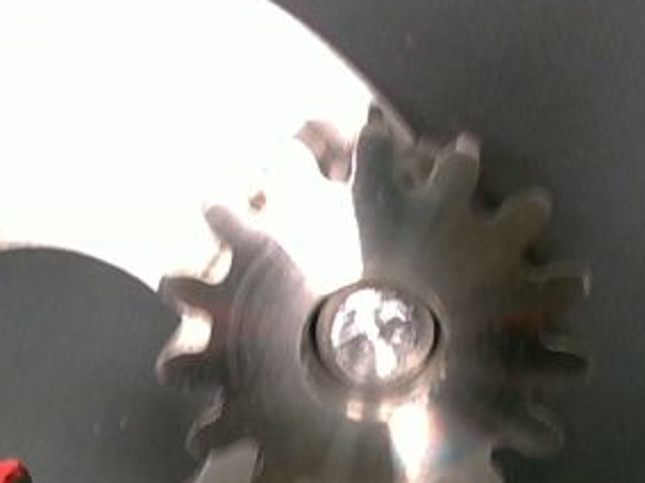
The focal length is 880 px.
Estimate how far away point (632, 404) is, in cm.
14.3
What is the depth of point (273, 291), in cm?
10.0
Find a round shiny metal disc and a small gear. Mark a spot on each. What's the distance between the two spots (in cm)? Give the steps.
Round shiny metal disc: at (48, 89), depth ≈ 12.2 cm
Small gear: at (378, 339), depth ≈ 10.3 cm
Difference across the image ≈ 5.7 cm
Depth difference = 12.2 - 10.3 = 1.9 cm
Distance = √(difference across the image² + depth difference²) = √(5.7² + 1.9²) = 6.0 cm
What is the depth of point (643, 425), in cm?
14.4
